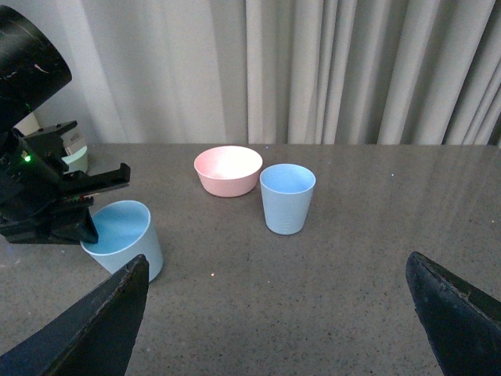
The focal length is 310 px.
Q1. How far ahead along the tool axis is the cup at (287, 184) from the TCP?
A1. approx. 34.2cm

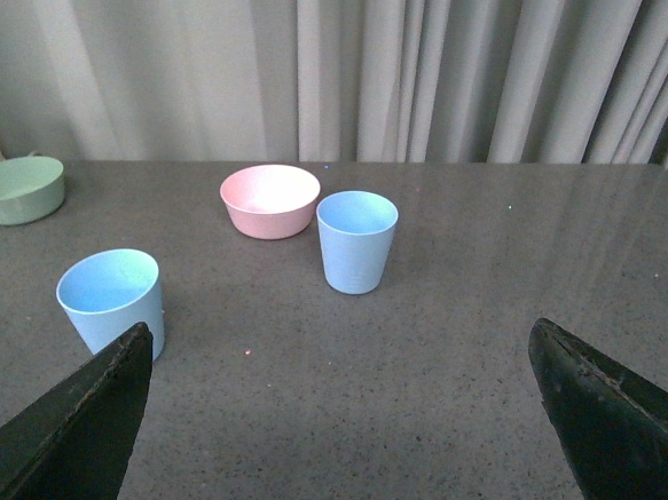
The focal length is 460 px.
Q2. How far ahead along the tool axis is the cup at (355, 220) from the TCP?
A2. approx. 34.2cm

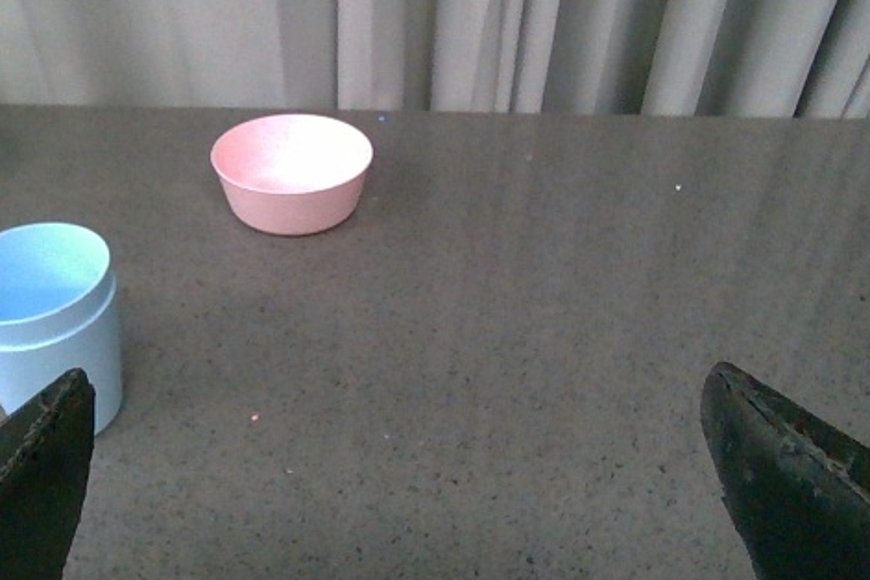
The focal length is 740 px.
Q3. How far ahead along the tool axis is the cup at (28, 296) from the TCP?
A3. approx. 23.9cm

